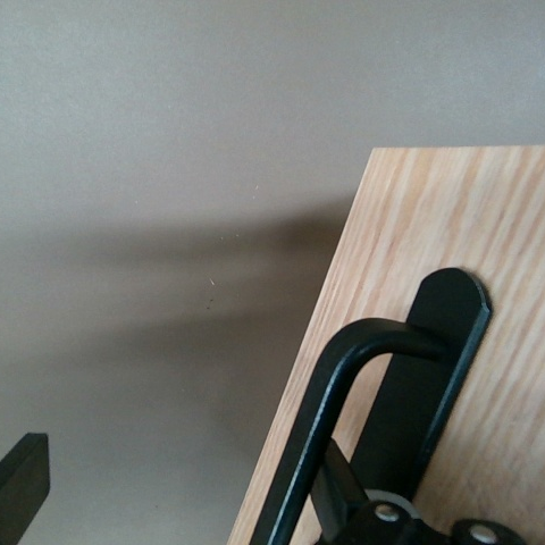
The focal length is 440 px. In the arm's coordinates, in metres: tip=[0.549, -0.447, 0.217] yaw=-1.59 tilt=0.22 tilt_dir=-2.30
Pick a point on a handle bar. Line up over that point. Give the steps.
Handle bar: at (318, 421)
Going straight down, the gripper lands at: (148, 264)
Error right in the image ≈ 0.039 m
Error up in the image ≈ 0.022 m, ignoring height (the point only appears below the landing spot because of the viewpoint)
Image right, in the arm's axes = (cos(yaw), sin(yaw)) = (cos(-1.59), sin(-1.59)) = (-0.019, -1.000)
Image up, in the arm's axes = (-sin(yaw), cos(yaw)) = (1.000, -0.019)
Move = error right * image right + error up * image up = 0.039 * (-0.019, -1.000) + 0.022 * (1.000, -0.019) = (0.021, -0.039) m
Goal = tip + move = (0.549, -0.447) + (0.021, -0.039) = (0.570, -0.486) m
Length of the move = sqrt(0.021^2 + (-0.039)^2) = 0.044 m
Lined up already (within 0.02 m)? 0.044 >= 0.02, so no
